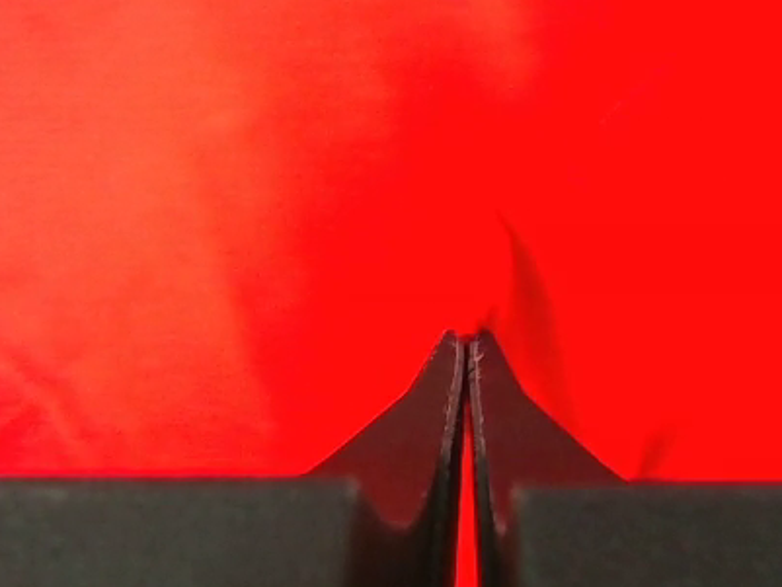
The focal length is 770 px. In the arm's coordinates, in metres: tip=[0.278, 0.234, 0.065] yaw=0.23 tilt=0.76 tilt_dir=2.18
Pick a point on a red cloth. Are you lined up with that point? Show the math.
Red cloth: at (260, 82)
Going straight down, the gripper lands at: (536, 289)
Offset right in the picture: about -0.080 m
Offset up in the picture: about 0.053 m
Picture right, in the arm's axes = (cos(yaw), sin(yaw)) = (cos(0.23), sin(0.23)) = (0.974, 0.228)
Picture up, in the arm's axes = (-sin(yaw), cos(yaw)) = (-0.228, 0.974)
Move = offset right * picture right + offset up * picture up = -0.080 * (0.974, 0.228) + 0.053 * (-0.228, 0.974) = (-0.090, 0.033) m
New position = tip + move = (0.278, 0.234) + (-0.090, 0.033) = (0.188, 0.267) m
Distance to move = sqrt((-0.090)^2 + 0.033^2) = 0.096 m
Lined up (within 0.02 m)? 0.096 >= 0.02, so no
